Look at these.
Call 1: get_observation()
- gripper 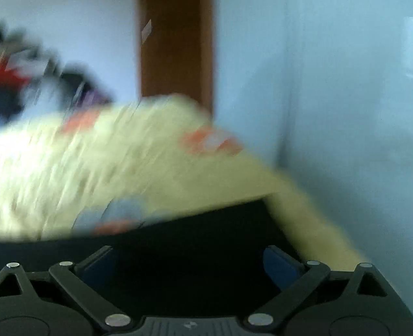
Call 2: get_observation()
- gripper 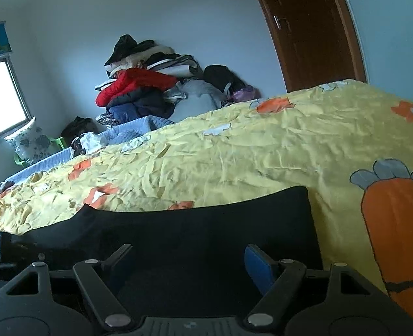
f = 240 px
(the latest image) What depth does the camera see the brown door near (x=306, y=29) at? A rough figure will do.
roughly 1967 millimetres

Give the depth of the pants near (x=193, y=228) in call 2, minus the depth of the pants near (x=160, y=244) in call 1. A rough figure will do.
69 millimetres

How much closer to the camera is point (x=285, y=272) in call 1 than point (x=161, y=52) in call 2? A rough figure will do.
2012 millimetres

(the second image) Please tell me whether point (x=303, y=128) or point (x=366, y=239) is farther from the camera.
point (x=303, y=128)

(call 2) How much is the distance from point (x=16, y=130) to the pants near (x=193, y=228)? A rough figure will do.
roughly 2871 millimetres

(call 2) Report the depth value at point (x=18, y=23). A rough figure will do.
roughly 2109 millimetres

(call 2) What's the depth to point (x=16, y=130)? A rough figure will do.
roughly 2107 millimetres

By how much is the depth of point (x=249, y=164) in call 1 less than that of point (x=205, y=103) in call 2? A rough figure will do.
1628 millimetres

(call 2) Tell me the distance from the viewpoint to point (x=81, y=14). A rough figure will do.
roughly 2202 millimetres

